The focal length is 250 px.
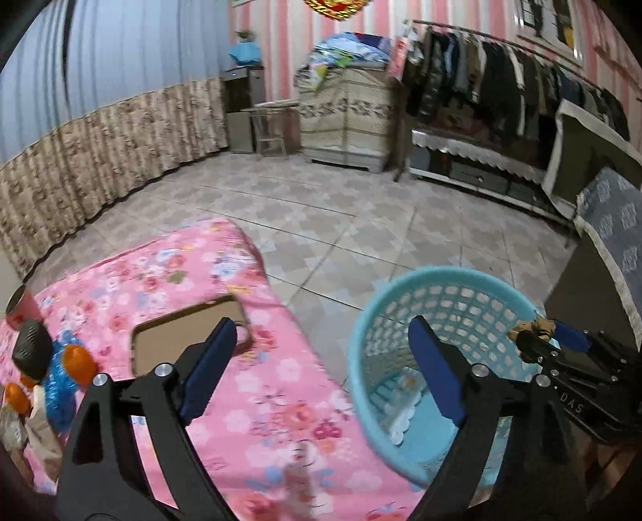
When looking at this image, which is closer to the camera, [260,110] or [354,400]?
[354,400]

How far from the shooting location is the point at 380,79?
142.5cm

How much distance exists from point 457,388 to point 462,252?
1.239 meters

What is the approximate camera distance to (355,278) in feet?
3.215

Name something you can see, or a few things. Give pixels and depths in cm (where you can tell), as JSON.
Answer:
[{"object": "pink flowered table", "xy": [281, 385], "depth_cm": 19.8}, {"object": "brown phone case", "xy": [189, 341]}, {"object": "red cup", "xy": [20, 309]}, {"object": "basket", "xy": [401, 281], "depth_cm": 25.9}]

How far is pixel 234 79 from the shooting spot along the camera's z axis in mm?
2071

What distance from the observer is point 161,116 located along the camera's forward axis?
5.932 ft

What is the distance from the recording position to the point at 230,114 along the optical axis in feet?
7.650

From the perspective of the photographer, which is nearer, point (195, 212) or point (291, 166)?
point (195, 212)

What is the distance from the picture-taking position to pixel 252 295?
0.923ft

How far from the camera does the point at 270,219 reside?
1.353 metres

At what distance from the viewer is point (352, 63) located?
4.655ft

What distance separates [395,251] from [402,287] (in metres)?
0.889

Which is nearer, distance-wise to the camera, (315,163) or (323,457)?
(323,457)

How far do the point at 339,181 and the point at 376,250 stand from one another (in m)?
0.832

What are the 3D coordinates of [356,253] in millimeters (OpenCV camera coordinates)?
(159, -7, 1105)

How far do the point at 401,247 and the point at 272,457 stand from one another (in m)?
1.096

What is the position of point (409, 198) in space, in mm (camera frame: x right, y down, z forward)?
(585, -376, 1548)
